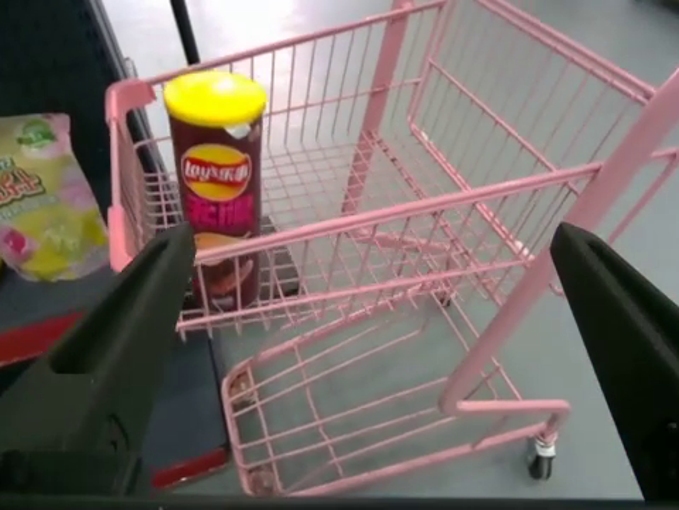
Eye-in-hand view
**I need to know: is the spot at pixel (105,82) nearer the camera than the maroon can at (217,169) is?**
No.

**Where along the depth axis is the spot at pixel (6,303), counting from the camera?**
57.7 cm.

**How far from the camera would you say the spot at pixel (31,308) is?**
57.4 cm.

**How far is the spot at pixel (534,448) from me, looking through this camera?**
91.1 cm.

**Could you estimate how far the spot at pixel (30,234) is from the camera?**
55.7 cm.

